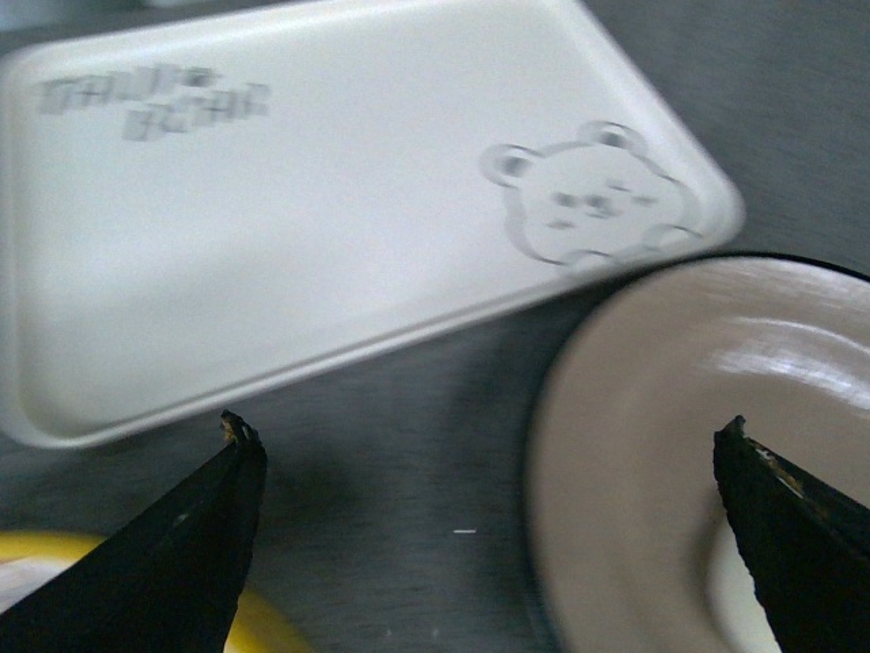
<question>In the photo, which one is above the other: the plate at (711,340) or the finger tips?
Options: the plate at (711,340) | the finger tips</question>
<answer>the plate at (711,340)</answer>
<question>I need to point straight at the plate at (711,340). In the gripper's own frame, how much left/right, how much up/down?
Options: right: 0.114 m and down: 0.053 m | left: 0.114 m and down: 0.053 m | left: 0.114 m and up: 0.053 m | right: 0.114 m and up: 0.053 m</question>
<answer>right: 0.114 m and down: 0.053 m</answer>
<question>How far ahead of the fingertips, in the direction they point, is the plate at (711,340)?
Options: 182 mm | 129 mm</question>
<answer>129 mm</answer>
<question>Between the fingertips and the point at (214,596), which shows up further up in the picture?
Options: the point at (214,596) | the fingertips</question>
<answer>the fingertips</answer>
